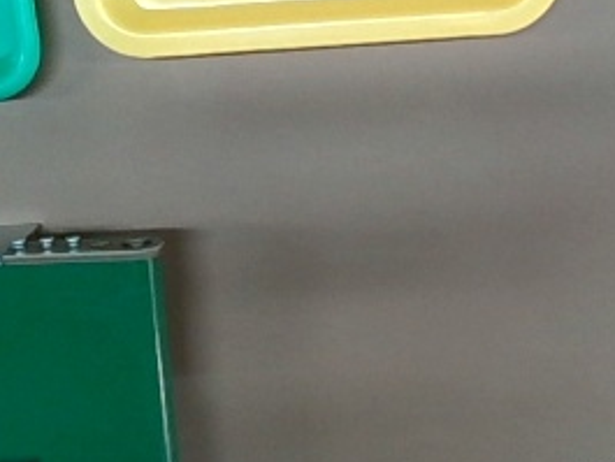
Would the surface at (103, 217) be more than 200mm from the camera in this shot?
yes
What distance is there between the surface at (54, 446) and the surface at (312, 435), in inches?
6.2
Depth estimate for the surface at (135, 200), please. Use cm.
54.4
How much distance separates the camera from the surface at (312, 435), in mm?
583
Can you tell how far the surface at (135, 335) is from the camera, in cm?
49.5
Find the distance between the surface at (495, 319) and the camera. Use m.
0.554
